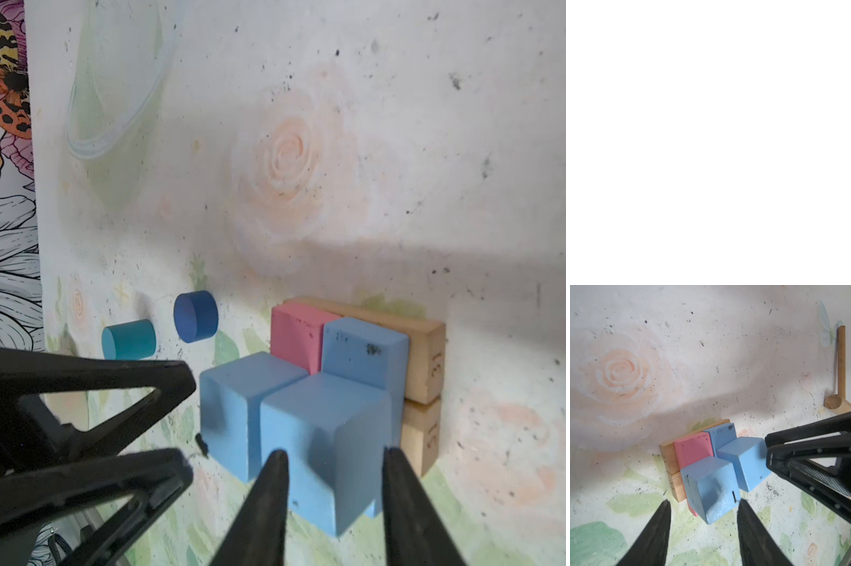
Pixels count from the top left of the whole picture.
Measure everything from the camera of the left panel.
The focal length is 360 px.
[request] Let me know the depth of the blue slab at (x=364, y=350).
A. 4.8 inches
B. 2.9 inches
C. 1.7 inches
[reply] A
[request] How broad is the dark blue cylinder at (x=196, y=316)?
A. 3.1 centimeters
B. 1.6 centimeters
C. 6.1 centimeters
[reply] A
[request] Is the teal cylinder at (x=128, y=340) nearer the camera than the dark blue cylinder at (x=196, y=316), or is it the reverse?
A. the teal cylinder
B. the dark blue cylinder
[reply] B
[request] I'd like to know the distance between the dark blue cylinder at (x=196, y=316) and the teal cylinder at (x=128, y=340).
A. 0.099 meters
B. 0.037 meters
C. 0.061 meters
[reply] A
